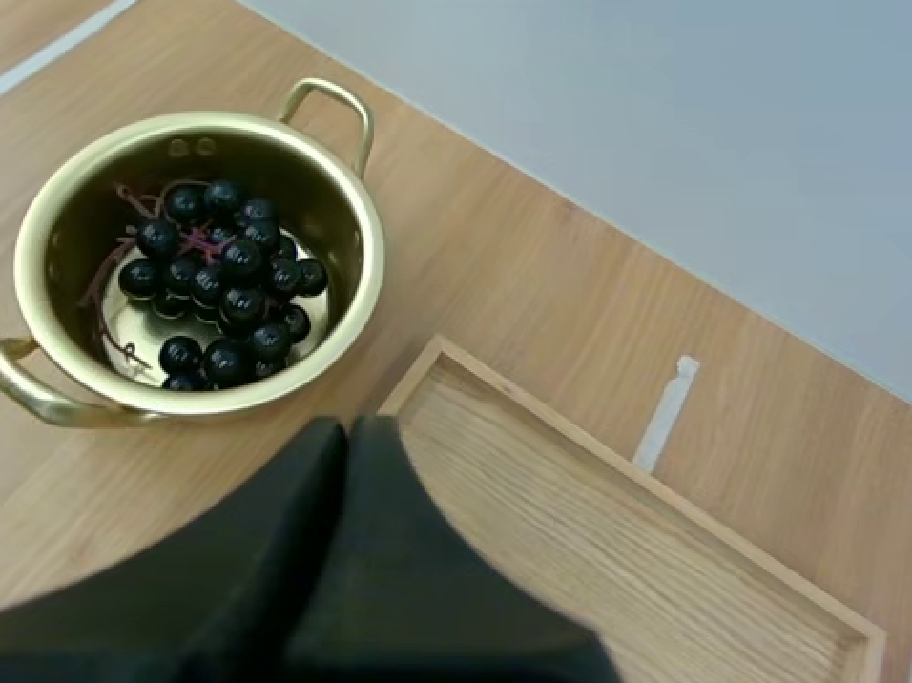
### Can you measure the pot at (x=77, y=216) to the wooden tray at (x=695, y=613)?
0.351 m

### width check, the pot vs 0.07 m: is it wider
yes

